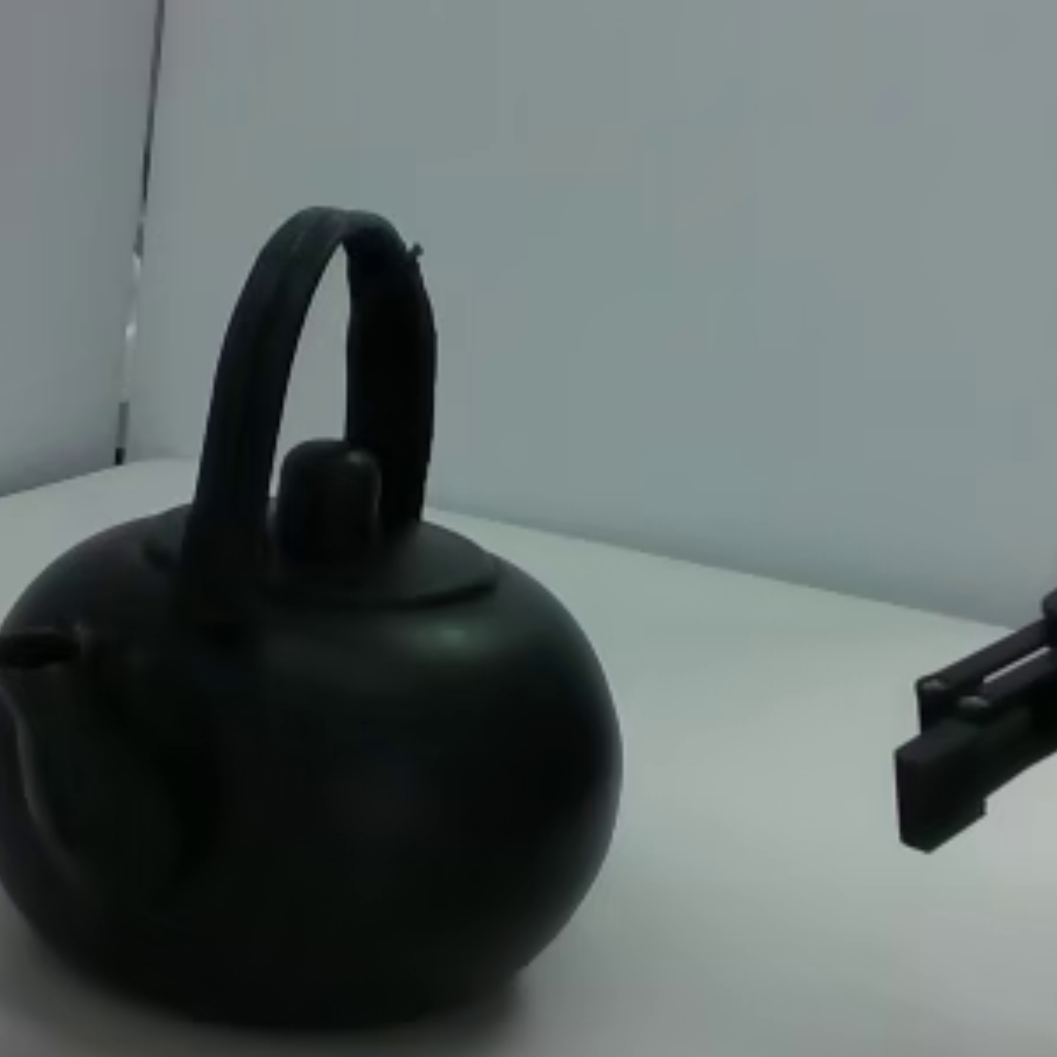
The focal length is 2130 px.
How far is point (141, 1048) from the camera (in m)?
0.408
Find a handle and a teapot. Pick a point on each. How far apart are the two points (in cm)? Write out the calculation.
Handle: at (390, 334), depth ≈ 44.9 cm
Teapot: at (295, 743), depth ≈ 38.9 cm
Offset in the image plane ≈ 8.2 cm
Depth offset = 44.9 - 38.9 = 6.0 cm
Distance = √(offset in the image plane² + depth offset²) = √(8.2² + 6.0²) = 10.2 cm
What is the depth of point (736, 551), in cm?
86.7
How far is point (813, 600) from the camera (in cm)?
82.2
